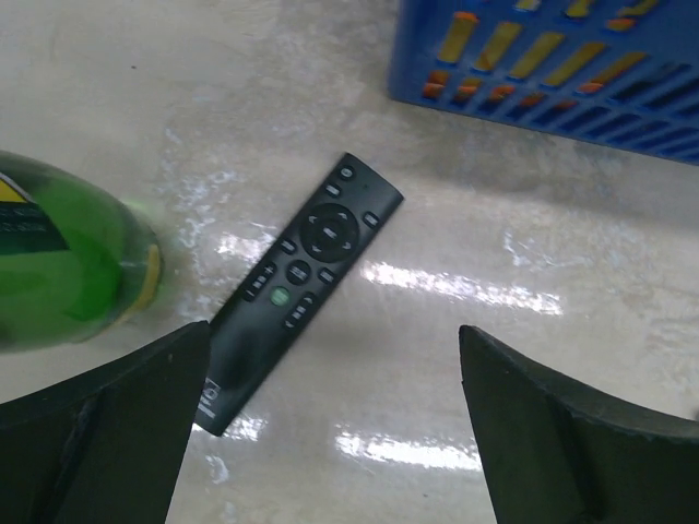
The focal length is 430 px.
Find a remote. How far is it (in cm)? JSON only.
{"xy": [285, 289], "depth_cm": 20.7}
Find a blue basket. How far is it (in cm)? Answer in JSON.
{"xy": [601, 71], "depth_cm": 16.2}
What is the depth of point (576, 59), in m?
0.161
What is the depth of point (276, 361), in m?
0.209
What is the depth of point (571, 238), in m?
0.240
